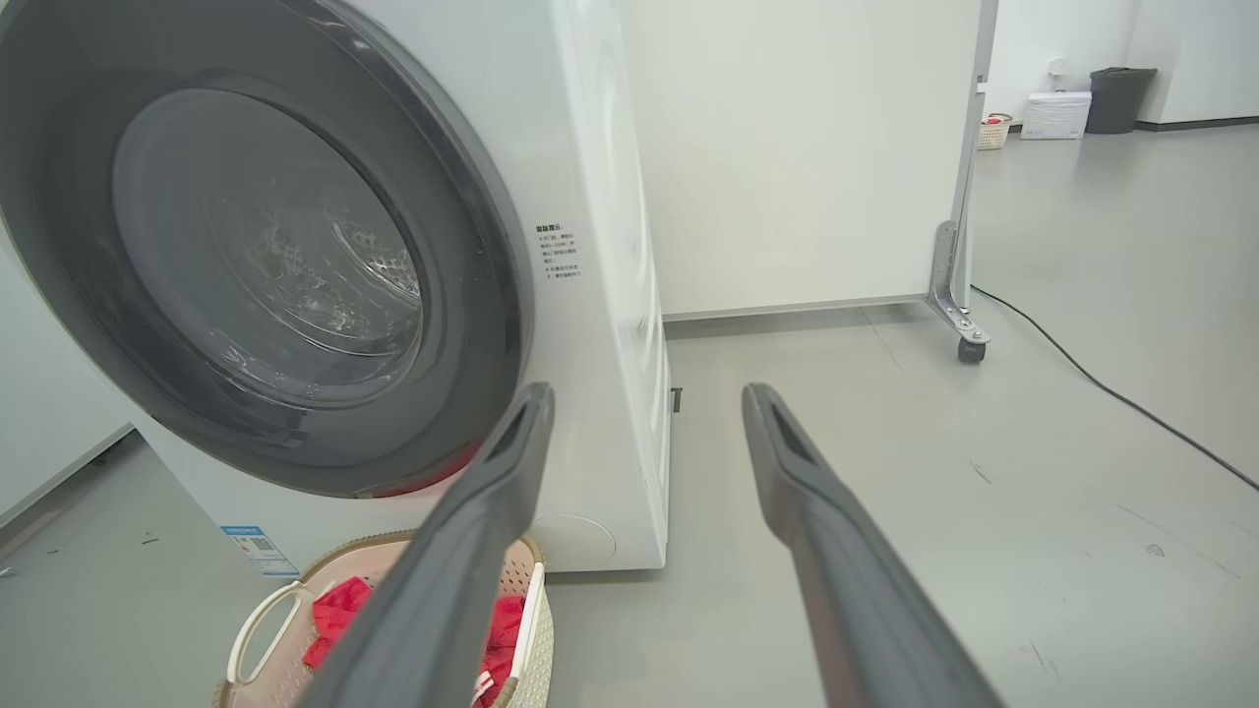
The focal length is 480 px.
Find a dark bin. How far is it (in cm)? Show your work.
Position in the image: (1116, 97)
Edge pixels: (1118, 133), (1124, 66)
Size in pixels = sqrt((1124 - 1118)^2 + (133 - 66)^2) = 67 px
Actual size: about 27.9 cm
Distance = focal length * actual size / size in pixels = 480 * 27.9 / 67 = 199.9 cm
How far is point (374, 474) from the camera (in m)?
0.473
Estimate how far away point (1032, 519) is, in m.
0.604
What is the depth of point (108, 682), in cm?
58.3
